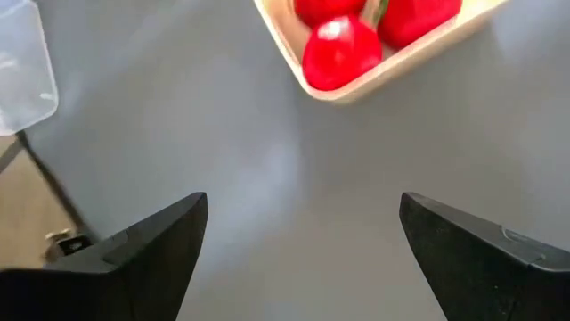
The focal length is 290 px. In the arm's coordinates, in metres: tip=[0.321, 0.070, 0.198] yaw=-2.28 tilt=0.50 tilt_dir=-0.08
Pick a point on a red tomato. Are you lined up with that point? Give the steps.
Red tomato: at (343, 49)
Going straight down, the gripper lands at: (355, 186)
Error right in the image ≈ -0.003 m
Error up in the image ≈ 0.119 m
Image right, in the arm's axes = (cos(yaw), sin(yaw)) = (cos(-2.28), sin(-2.28)) = (-0.651, -0.759)
Image up, in the arm's axes = (-sin(yaw), cos(yaw)) = (0.759, -0.651)
Move = error right × image right + error up × image up = -0.003 × (-0.651, -0.759) + 0.119 × (0.759, -0.651) = (0.092, -0.075) m
Target = tip + move = (0.321, 0.070) + (0.092, -0.075) = (0.413, -0.005) m
Distance to move = √(0.092² + (-0.075)²) = 0.119 m
Lined up (within 0.02 m)? 0.119 ≥ 0.02, so no
